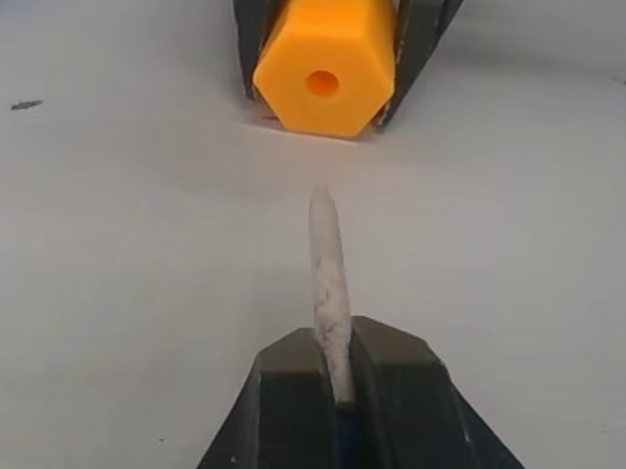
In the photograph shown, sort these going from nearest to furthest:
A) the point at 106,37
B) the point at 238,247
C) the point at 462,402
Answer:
the point at 462,402, the point at 238,247, the point at 106,37

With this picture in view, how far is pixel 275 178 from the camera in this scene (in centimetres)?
16.3

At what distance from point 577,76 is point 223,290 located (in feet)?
0.387

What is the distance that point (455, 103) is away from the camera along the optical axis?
0.604 feet

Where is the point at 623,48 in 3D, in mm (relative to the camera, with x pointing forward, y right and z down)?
(204, 87, -52)

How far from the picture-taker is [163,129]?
169 mm

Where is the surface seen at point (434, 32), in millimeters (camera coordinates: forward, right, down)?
(165, 28, -47)

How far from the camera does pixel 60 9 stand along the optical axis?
196 millimetres

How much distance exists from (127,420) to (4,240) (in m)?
0.051

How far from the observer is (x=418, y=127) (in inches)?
6.98

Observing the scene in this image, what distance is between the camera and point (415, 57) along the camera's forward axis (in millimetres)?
166

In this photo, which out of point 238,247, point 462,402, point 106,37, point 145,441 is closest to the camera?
point 462,402

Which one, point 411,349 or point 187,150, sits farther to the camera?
point 187,150

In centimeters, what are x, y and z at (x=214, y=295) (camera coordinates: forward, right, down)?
(14.0, -2.0, 1.2)

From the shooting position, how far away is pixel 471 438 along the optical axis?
0.227 ft

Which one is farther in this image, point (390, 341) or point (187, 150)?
point (187, 150)

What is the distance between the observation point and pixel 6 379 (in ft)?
0.409

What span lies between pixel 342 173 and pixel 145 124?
0.164 ft

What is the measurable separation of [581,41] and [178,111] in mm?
116

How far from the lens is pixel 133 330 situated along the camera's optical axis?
5.25 inches

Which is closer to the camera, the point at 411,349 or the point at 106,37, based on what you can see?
the point at 411,349

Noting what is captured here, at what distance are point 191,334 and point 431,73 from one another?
0.332ft
